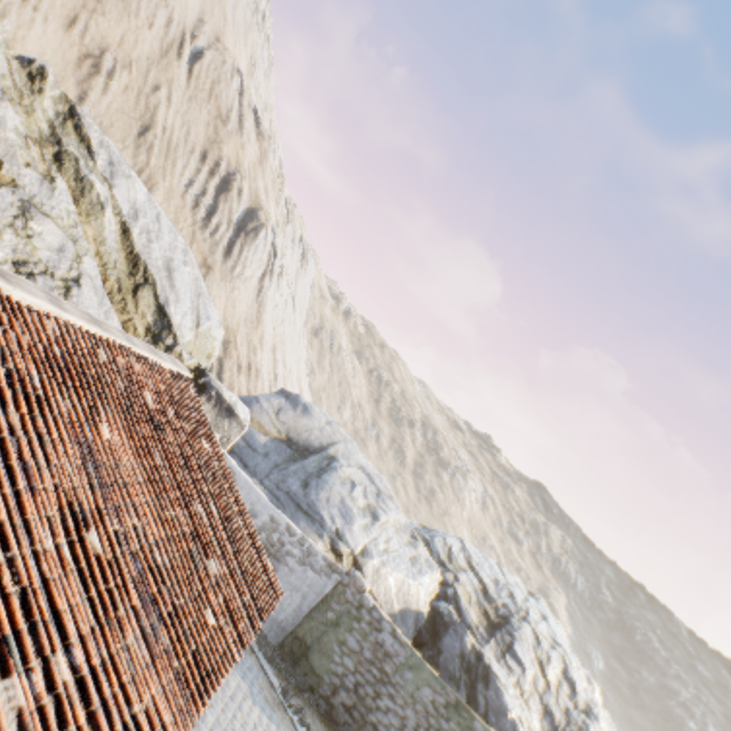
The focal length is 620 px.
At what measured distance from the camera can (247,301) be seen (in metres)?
43.9

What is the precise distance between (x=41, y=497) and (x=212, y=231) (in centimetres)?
3981

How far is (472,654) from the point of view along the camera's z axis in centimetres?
2116

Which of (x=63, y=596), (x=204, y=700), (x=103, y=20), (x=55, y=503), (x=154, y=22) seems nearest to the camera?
(x=63, y=596)

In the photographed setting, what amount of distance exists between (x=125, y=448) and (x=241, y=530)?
12.7 feet

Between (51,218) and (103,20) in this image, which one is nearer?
(51,218)

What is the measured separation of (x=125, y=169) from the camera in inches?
685

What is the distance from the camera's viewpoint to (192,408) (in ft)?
34.9

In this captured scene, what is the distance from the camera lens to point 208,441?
34.7 ft

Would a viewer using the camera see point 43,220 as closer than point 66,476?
No

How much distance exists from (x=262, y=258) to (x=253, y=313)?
4.76 meters

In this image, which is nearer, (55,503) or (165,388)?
(55,503)

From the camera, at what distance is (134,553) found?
569cm

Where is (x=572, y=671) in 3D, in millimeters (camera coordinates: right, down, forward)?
(8128, 12448, 28189)

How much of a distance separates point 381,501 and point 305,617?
21.0ft

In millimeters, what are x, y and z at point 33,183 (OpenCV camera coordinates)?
(-7965, -4370, 13523)

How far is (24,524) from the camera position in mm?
4143

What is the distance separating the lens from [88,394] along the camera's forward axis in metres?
6.21

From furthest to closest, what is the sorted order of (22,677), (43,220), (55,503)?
(43,220) > (55,503) > (22,677)

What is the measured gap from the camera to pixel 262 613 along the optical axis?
8.96 meters

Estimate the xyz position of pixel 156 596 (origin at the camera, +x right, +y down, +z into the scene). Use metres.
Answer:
(-2.00, 2.16, 5.73)

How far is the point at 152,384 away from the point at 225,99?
48.3 metres

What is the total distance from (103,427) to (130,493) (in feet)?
2.47
